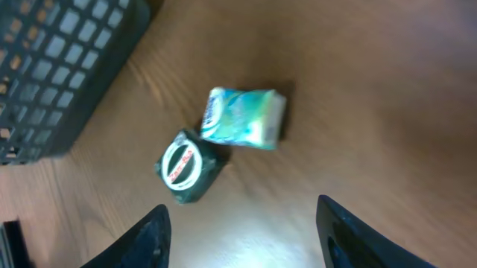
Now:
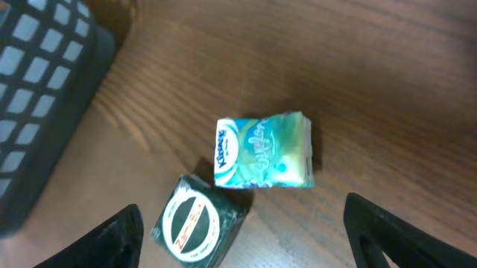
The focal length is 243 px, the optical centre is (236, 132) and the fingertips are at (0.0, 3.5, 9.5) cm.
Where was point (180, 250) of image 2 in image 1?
[172, 181]
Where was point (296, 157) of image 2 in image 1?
[260, 125]
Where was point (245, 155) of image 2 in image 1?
[226, 118]
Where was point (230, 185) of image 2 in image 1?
[213, 139]
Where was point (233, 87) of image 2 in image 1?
[234, 62]
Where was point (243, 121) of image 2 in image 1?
[230, 92]
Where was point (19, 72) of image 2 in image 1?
[76, 31]
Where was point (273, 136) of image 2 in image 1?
[247, 106]
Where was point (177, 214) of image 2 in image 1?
[174, 155]
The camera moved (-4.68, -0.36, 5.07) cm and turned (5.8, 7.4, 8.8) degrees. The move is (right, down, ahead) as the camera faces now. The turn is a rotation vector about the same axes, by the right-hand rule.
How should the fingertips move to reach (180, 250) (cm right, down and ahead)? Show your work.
Same point in image 1: (172, 181)
Lens distortion: small
Without the rotation = (172, 181) rotated by (-5.8, -7.4, -8.8) degrees = (146, 222)
Disparity in x = 146 - 180 = -34 px
Pixels from centre = 146 - 236 = -90 px
Depth = (focal length · move right - pixels from centre · move ahead) / disparity = (243 · (-4.68) - (-90) · 5.07) / (-34) = (-1137.24 - (-456.3)) / (-34) = -680.94 / (-34) = 20.0 cm
Right of the camera = (x - centre x) · depth / focal length = (180 - 236) · 20.0 / 243 = -4.6 cm
Down from the camera = (y - centre y) · depth / focal length = (250 - 132) · 20.0 / 243 = 9.7 cm
From the fingertips = (right, down, depth) - fingertips = (-4.6, 9.7, 20.0) - (0.0, 3.5, 9.5) = (-4.6, 6.2, 10.5) cm
Between the fingers? no
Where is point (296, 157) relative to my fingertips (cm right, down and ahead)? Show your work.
Same point in image 1: (260, 125)
Lens distortion: small
Without the rotation = (260, 125) rotated by (-5.8, -7.4, -8.8) degrees = (229, 148)
Disparity in x = 229 - 296 = -67 px
Pixels from centre = 229 - 236 = -7 px
Depth = (focal length · move right - pixels from centre · move ahead) / disparity = (243 · (-4.68) - (-7) · 5.07) / (-67) = (-1137.24 - (-35.49)) / (-67) = -1101.75 / (-67) = 16.4 cm
Right of the camera = (x - centre x) · depth / focal length = (296 - 236) · 16.4 / 243 = 4.0 cm
Down from the camera = (y - centre y) · depth / focal length = (157 - 132) · 16.4 / 243 = 1.7 cm
From the fingertips = (right, down, depth) - fingertips = (4.0, 1.7, 16.4) - (0.0, 3.5, 9.5) = (4.0, -1.8, 6.9) cm
Between the fingers? no
